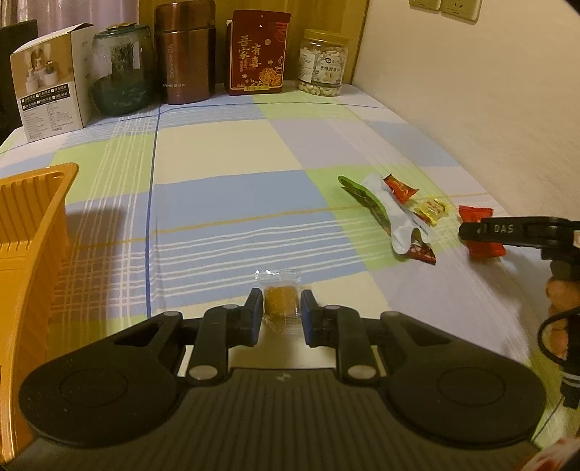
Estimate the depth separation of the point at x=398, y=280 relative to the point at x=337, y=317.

4.6 inches

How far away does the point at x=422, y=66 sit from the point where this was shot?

15.9 inches

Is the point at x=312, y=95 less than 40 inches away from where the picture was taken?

yes

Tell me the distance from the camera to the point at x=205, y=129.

14.4 inches

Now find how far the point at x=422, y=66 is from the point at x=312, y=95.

9.3 inches

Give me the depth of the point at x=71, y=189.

10.0 inches

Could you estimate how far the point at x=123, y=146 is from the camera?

12.7 inches

